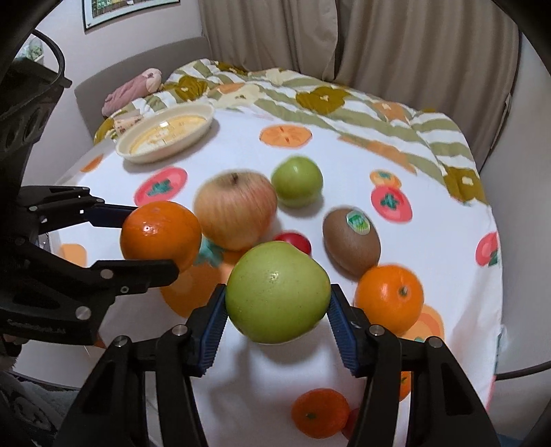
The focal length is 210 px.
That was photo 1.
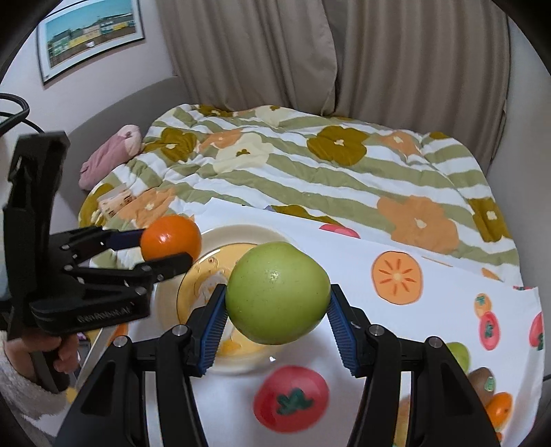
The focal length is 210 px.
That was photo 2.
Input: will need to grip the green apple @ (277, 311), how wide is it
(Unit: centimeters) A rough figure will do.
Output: 5
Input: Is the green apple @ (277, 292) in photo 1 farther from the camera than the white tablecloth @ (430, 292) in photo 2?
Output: no
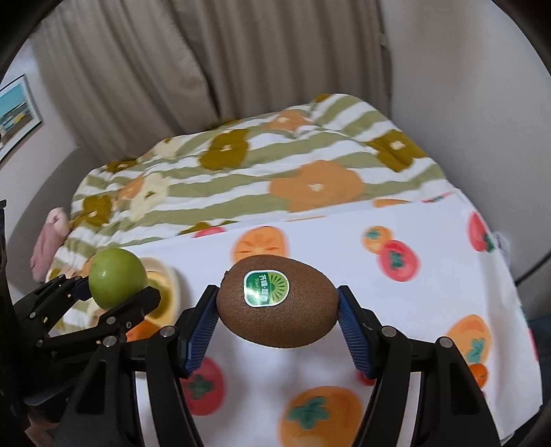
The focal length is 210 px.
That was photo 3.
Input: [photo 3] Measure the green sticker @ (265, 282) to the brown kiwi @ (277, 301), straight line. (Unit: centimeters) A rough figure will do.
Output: 1
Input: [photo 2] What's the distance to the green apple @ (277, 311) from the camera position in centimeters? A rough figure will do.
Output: 9
